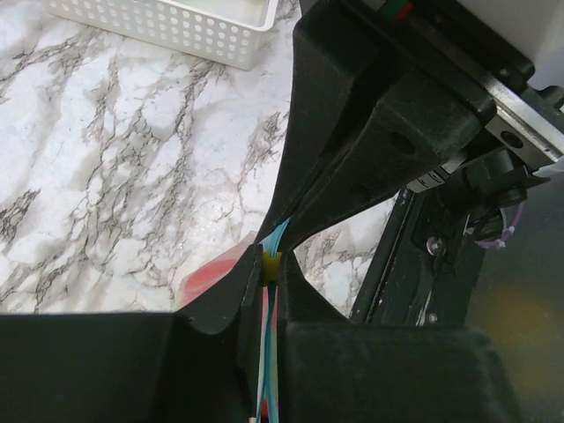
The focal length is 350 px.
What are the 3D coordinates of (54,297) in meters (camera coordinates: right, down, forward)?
(-0.232, 0.082, 0.344)

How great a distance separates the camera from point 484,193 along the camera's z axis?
415 millimetres

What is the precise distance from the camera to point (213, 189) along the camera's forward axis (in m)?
0.425

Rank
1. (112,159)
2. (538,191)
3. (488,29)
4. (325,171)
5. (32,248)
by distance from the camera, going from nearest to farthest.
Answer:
(488,29), (325,171), (32,248), (112,159), (538,191)

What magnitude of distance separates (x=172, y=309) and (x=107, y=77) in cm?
30.3

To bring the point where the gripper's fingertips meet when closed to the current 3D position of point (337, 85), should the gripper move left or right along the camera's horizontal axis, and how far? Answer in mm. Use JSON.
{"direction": "right", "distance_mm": 20}

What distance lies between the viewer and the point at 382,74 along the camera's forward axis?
8.9 centimetres

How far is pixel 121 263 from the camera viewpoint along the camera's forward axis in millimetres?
371

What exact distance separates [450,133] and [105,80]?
468 millimetres

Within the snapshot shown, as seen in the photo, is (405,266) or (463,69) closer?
(463,69)

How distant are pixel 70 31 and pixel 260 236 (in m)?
0.458

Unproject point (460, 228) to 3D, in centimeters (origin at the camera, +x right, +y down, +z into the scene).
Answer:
(25.5, 1.9, 49.6)

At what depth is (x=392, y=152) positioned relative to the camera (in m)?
0.091

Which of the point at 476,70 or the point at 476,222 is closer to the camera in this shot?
the point at 476,70

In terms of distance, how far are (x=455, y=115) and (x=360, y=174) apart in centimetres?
3.6

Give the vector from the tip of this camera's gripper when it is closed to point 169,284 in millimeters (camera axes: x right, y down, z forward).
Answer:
(-119, 56, 228)

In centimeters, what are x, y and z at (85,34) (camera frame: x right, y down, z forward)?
(-26.0, -23.6, 44.5)

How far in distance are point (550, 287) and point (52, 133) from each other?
2.329ft

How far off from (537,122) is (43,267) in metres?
0.414

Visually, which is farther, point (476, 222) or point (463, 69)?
point (476, 222)

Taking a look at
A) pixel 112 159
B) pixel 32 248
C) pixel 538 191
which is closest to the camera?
pixel 32 248

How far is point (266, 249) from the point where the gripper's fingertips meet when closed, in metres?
0.008

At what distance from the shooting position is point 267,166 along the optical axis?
45.5 centimetres

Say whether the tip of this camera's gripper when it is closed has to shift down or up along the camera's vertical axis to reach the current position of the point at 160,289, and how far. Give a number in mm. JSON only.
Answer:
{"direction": "down", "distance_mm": 61}

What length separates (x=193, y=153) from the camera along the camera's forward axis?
43.3 centimetres

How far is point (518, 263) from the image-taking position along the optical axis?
51.3 centimetres

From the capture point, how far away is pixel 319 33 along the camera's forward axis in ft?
0.273
